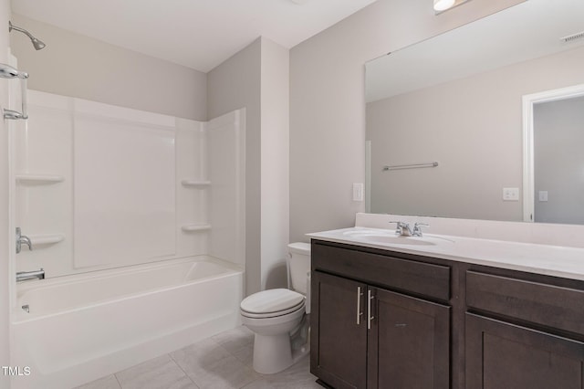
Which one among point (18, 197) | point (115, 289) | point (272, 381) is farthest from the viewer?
point (115, 289)

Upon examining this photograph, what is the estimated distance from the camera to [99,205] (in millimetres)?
2381

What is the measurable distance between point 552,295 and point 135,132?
119 inches

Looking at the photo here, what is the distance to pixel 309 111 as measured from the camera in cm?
237

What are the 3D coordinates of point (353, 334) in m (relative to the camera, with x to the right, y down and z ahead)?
(0.31, 0.71, 1.38)

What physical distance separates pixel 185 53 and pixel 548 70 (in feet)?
9.16

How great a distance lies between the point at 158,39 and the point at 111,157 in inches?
44.8

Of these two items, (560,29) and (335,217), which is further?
(335,217)

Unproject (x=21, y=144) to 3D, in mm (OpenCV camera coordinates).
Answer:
(-2034, -374, 2045)

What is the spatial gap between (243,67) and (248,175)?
104 centimetres

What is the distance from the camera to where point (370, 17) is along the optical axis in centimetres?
196

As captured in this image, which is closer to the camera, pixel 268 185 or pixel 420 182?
pixel 420 182

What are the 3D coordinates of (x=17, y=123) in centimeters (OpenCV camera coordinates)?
(-203, -52, 201)

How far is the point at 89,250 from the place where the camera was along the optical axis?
7.60ft

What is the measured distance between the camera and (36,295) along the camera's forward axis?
2.00 m

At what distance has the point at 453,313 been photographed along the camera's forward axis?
108cm

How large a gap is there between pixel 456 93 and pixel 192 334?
8.19ft

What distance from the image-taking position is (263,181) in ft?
7.83

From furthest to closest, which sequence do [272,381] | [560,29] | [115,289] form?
[115,289]
[272,381]
[560,29]

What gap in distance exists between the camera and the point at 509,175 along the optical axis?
1427 mm

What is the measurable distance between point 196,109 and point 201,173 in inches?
29.4

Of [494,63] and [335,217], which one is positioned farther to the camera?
[335,217]

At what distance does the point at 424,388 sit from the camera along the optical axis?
44.4 inches
